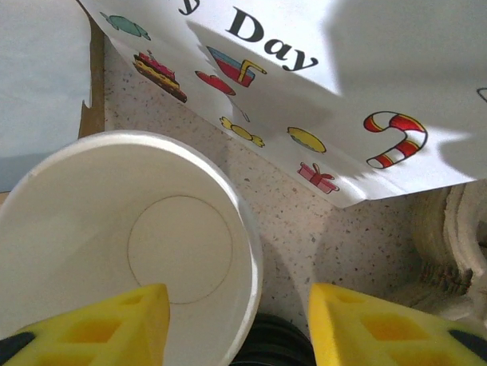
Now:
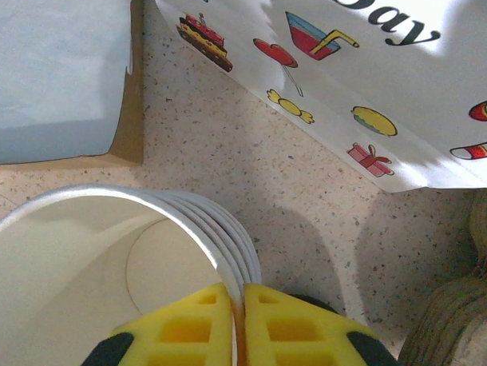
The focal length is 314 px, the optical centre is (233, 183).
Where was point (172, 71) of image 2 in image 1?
[132, 104]
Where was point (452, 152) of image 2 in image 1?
[368, 162]
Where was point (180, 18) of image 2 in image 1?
[134, 55]
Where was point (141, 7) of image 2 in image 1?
[101, 47]
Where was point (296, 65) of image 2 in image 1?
[234, 93]
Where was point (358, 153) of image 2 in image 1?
[306, 172]
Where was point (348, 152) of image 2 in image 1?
[298, 172]
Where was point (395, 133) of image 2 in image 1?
[325, 150]
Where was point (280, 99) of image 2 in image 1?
[232, 125]
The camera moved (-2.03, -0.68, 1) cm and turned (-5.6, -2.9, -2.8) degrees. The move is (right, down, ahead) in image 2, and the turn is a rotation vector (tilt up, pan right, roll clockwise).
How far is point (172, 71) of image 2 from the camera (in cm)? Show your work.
In image 1: (132, 104)
Lens distortion: small
With the camera's turn undone = (132, 104) rotated by (5.6, 2.9, 2.8) degrees = (151, 67)
Disparity in x = 151 - 172 = -21 px
Pixels from centre = 151 - 233 = -82 px
Depth = (focal length * move right - pixels from centre * move ahead) / disparity = (314 * (-2.03) - (-82) * 1) / (-21) = (-637.42 - (-82)) / (-21) = -555.42 / (-21) = 26.4 cm
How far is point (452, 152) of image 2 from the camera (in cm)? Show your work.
In image 1: (368, 162)
Lens distortion: small
With the camera's turn undone = (368, 162) rotated by (5.6, 2.9, 2.8) degrees = (390, 137)
Disparity in x = 390 - 452 = -62 px
Pixels from centre = 390 - 233 = 157 px
Depth = (focal length * move right - pixels from centre * move ahead) / disparity = (314 * (-2.03) - 157 * 1) / (-62) = (-637.42 - 157) / (-62) = -794.42 / (-62) = 12.8 cm
